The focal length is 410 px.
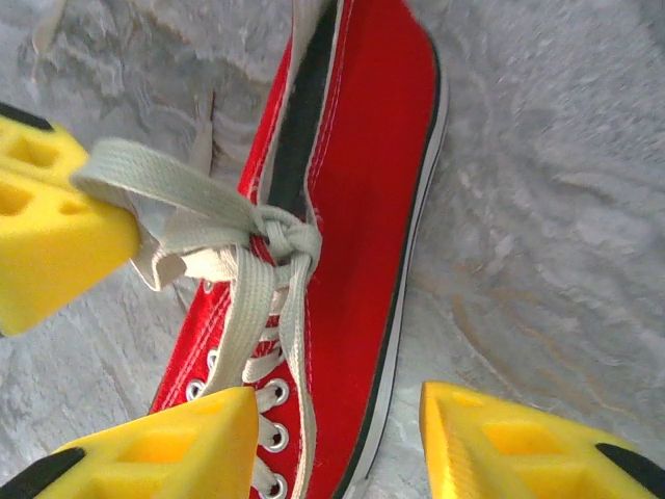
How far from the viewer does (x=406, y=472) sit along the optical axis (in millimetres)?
159

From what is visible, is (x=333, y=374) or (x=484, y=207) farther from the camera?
(x=484, y=207)

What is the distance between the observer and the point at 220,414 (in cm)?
7.6

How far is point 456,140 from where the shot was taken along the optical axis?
169 mm

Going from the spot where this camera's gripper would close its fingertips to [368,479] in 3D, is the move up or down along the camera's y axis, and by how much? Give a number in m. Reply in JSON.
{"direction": "down", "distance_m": 0.058}

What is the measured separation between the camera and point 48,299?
10.2 centimetres

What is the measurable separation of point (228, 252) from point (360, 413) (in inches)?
2.98

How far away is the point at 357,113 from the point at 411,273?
2.69 inches

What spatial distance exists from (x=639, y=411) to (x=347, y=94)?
14.7 cm

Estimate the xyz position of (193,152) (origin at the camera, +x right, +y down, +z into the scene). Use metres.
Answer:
(-0.073, -0.051, 0.212)

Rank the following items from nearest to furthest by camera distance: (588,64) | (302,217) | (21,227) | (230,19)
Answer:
(21,227)
(302,217)
(588,64)
(230,19)

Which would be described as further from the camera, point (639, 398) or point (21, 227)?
point (639, 398)

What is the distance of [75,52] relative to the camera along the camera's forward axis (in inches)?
9.91

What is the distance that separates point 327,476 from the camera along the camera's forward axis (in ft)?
0.46

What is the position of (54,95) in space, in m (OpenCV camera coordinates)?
(-0.176, -0.098, 0.253)

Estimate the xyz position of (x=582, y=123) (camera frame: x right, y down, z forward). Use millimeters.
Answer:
(95, -49, 154)

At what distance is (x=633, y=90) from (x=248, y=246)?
153 millimetres

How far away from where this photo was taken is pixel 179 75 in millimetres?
222

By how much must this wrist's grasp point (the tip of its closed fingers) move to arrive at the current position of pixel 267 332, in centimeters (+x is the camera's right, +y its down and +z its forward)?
(-2.1, -1.0, 3.2)

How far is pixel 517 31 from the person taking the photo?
0.17m

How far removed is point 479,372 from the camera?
15.5cm

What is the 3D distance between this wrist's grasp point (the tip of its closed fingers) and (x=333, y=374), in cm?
4.6

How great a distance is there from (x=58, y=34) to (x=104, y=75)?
2.16 inches

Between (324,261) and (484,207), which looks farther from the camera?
(484,207)

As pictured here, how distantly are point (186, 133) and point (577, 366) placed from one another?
0.21m

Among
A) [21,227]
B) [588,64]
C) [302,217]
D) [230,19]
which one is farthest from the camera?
[230,19]

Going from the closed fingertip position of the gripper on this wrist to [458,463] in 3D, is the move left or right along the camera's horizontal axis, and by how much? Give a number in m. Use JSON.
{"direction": "right", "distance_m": 0.020}
